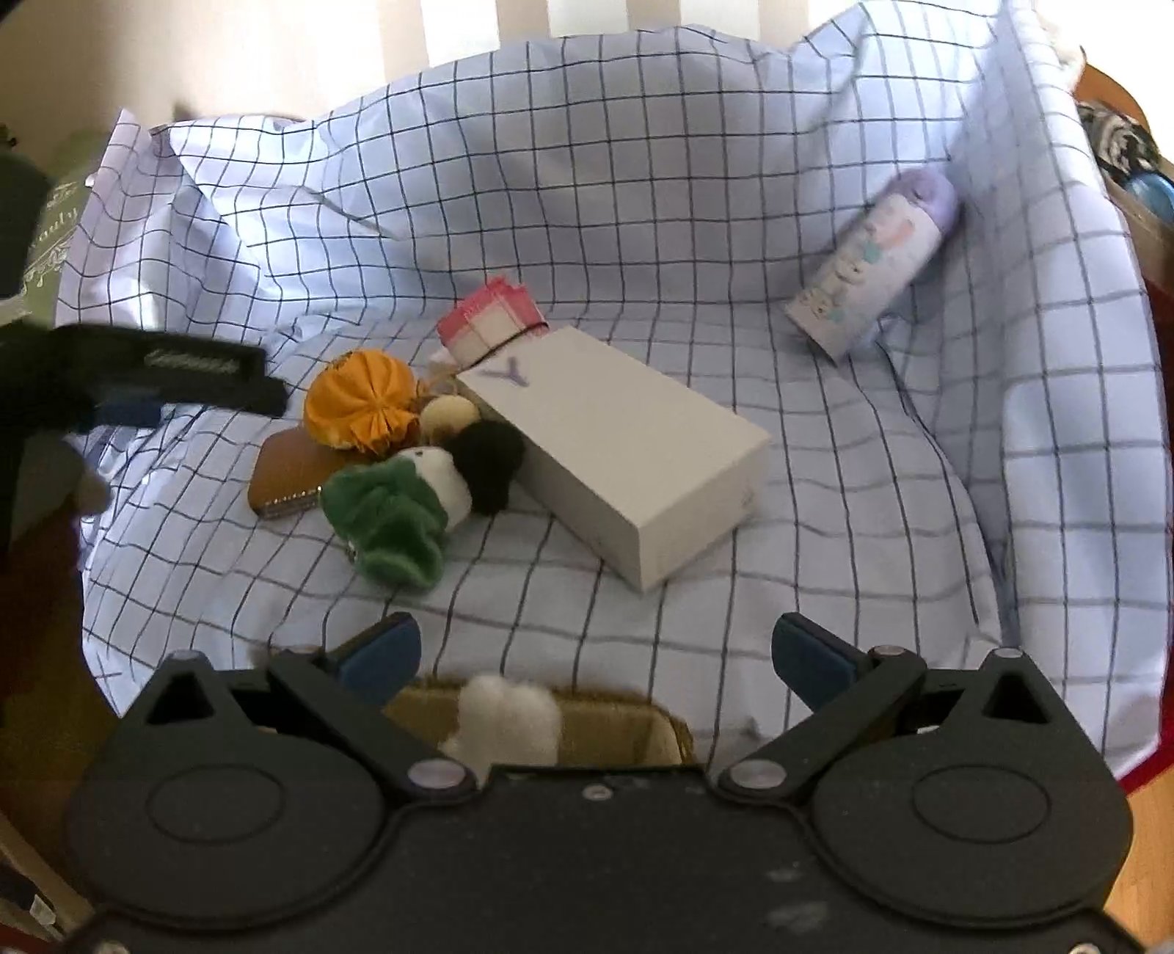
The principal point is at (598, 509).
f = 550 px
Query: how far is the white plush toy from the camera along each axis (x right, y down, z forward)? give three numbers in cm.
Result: [-3.8, 9.6, 21.2]
